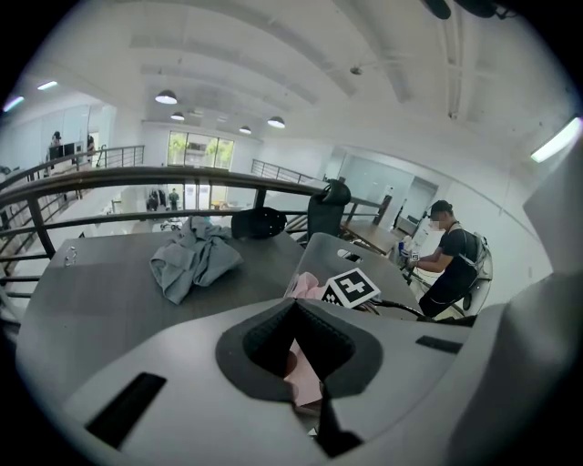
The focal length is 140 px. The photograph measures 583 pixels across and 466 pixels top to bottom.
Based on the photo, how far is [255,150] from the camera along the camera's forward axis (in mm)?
5971

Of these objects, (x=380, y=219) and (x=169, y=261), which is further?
(x=380, y=219)

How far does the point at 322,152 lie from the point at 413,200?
3897 millimetres

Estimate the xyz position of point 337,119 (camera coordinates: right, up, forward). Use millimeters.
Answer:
(1288, 3222, 3251)

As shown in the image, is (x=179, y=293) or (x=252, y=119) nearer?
(x=179, y=293)

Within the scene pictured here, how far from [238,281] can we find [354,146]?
4.03 m

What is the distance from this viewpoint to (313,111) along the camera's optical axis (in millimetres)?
3724

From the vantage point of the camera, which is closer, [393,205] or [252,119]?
[393,205]

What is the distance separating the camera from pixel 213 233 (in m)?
0.44

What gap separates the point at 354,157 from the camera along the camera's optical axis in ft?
15.15

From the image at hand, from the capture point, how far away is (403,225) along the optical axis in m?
4.68

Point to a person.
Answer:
(454, 258)

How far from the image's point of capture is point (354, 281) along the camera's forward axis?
0.711 feet

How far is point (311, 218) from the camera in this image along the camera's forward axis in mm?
833

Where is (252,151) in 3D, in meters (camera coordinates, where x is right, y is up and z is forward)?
(-1.943, 3.799, 5.944)

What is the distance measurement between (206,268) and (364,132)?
414.9 cm

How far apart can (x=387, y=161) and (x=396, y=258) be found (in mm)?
3903

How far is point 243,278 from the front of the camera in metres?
0.43
